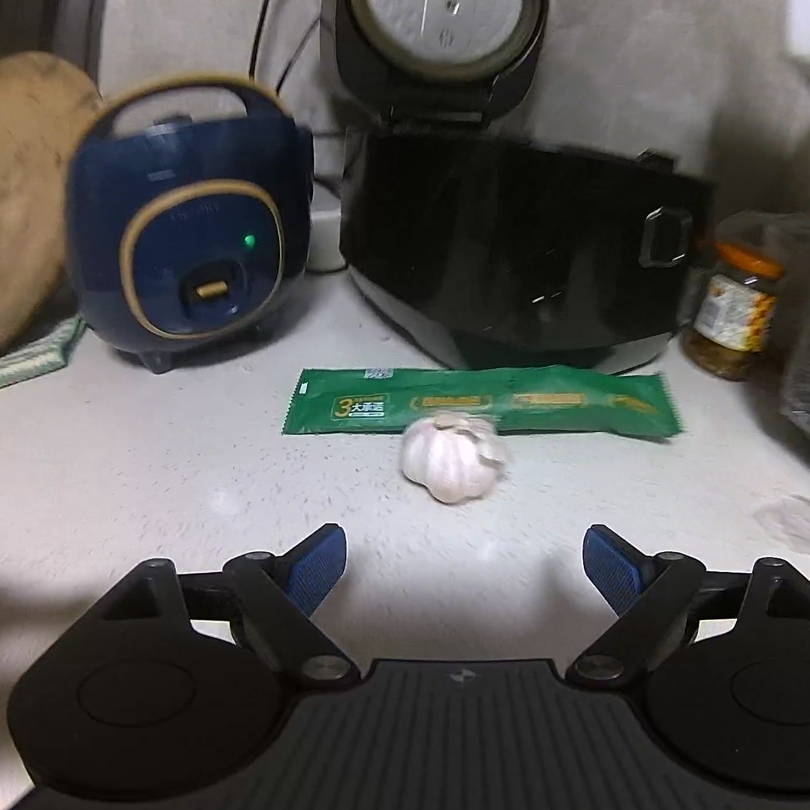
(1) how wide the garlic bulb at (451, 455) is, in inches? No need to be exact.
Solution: About 2 in.
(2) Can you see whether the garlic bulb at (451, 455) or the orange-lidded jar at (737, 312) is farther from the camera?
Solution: The orange-lidded jar.
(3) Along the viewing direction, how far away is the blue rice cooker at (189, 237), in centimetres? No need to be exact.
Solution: About 24 cm.
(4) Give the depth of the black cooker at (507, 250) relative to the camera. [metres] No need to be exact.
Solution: About 0.26 m.
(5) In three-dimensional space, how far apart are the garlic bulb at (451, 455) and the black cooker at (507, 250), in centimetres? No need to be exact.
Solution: About 13 cm.
